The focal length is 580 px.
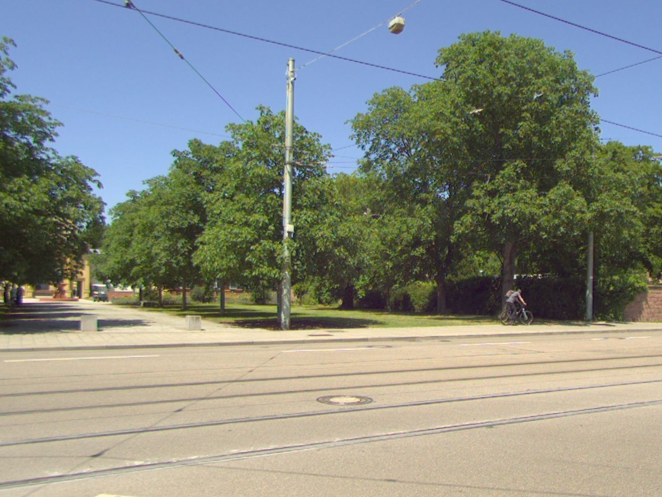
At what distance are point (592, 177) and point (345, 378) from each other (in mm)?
23550

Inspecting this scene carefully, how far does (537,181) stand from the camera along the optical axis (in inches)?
1185

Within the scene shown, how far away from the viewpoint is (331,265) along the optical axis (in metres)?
25.2

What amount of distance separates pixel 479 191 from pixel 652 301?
1352 centimetres

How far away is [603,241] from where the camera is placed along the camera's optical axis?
32.7m

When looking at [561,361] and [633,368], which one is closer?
[633,368]

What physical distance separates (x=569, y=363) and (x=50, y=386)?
9.07m

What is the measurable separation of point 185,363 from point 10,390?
3.18 metres

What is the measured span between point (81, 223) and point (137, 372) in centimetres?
1427

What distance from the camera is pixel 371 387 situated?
826cm

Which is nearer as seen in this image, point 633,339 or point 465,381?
point 465,381

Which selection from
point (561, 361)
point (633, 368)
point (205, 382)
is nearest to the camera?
point (205, 382)

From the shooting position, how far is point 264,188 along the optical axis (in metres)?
23.9

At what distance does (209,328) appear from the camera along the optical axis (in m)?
18.2

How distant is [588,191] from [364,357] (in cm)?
2275

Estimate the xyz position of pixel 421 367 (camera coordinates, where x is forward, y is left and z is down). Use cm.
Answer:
(1044, -167, 208)

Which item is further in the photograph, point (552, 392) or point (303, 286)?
point (303, 286)

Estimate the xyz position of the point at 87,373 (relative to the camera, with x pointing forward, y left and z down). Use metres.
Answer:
(9.22, 3.72, 1.85)

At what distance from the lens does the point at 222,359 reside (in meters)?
11.1

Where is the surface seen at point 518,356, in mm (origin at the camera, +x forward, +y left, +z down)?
(12437, -4147, 2268)

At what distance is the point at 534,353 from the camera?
12959mm

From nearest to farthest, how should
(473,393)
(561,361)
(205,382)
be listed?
1. (473,393)
2. (205,382)
3. (561,361)

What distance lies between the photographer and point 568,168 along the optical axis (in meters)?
28.8
